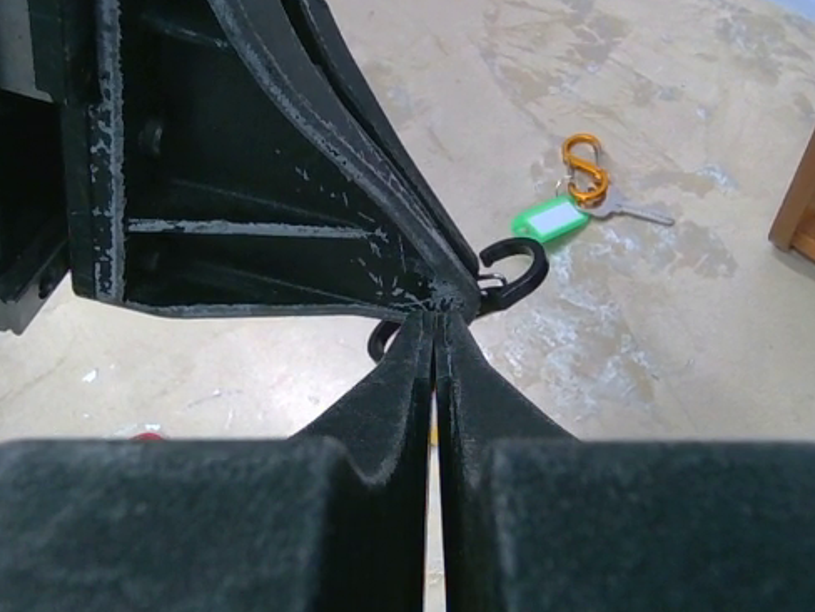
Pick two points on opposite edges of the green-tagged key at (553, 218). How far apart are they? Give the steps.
True span ~ 3.8 cm
Edge pixels: (515, 234), (577, 209)
Span in pixels = sqrt((577 - 515)**2 + (234 - 209)**2) = 67 px
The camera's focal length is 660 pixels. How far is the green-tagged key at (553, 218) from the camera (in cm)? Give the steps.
Distance = focal length * true span / span in pixels = 660 * 3.8 / 67 = 37.4 cm
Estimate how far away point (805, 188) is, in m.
0.28
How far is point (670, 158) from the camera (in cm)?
37.7
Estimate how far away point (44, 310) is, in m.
0.39
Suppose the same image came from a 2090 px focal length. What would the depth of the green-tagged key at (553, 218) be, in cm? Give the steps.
Distance = focal length * true span / span in pixels = 2090 * 3.8 / 67 = 118.5 cm
